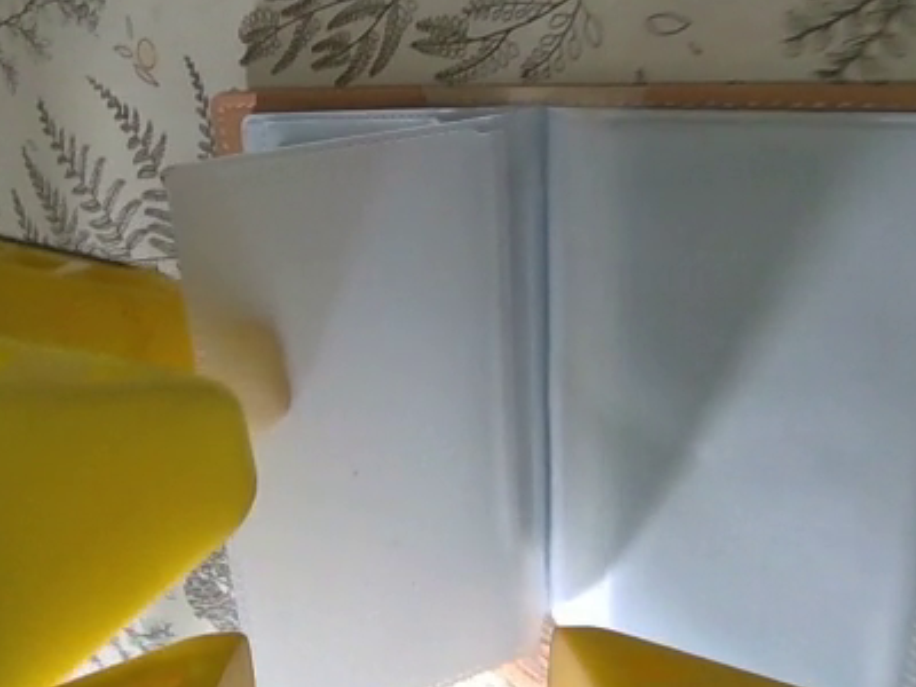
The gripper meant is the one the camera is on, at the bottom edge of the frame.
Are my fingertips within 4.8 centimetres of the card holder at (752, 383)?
No.
